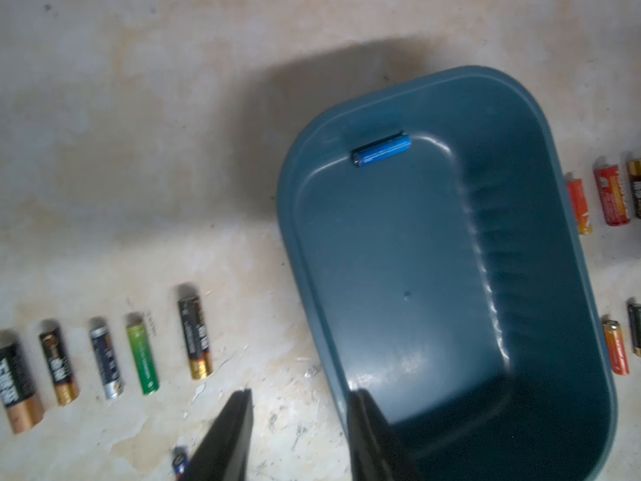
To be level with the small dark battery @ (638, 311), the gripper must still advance fourteen centimetres.
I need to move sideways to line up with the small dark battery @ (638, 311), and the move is twenty-nine centimetres right.
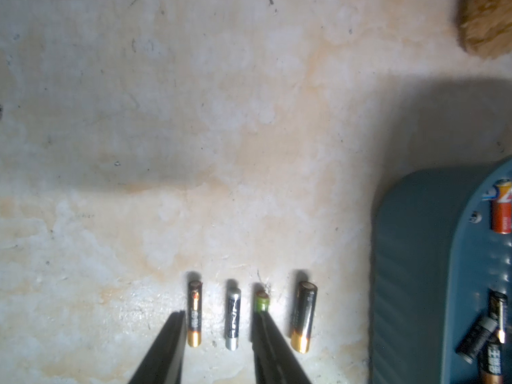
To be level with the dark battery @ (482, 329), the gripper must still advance seven centimetres.
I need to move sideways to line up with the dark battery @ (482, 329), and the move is twenty-four centimetres right.
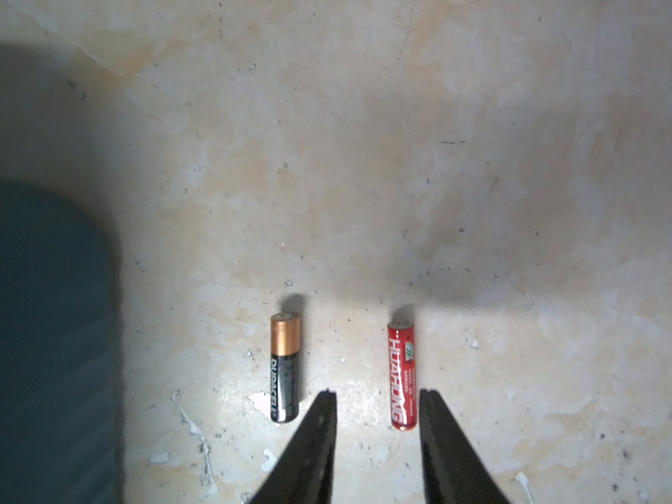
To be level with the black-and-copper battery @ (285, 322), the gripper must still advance four centimetres.
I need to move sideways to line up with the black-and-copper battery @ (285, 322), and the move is four centimetres left.
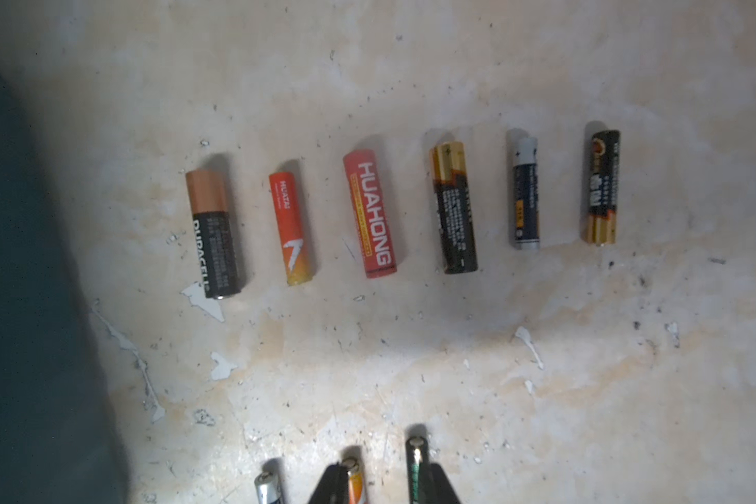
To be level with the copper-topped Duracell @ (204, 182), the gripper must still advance eight centimetres.
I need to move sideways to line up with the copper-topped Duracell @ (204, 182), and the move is seven centimetres left.
